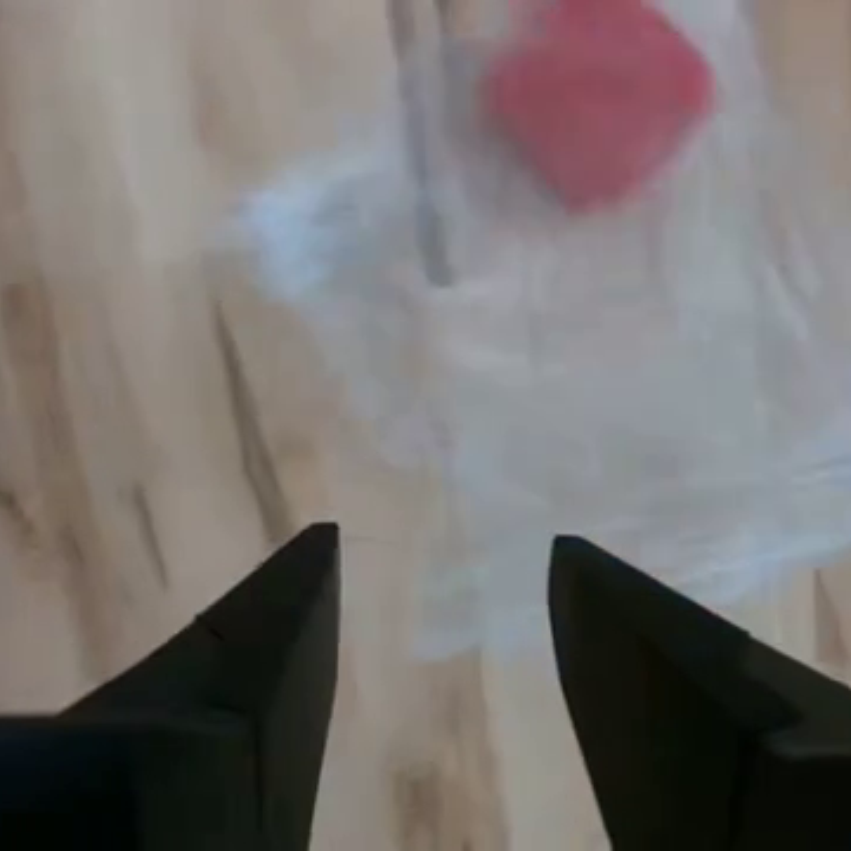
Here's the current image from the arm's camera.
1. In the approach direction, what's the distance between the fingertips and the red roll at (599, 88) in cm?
19.0 cm
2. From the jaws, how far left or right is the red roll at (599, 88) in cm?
Right 6.4 cm
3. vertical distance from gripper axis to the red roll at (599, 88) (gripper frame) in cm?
Up 7.4 cm
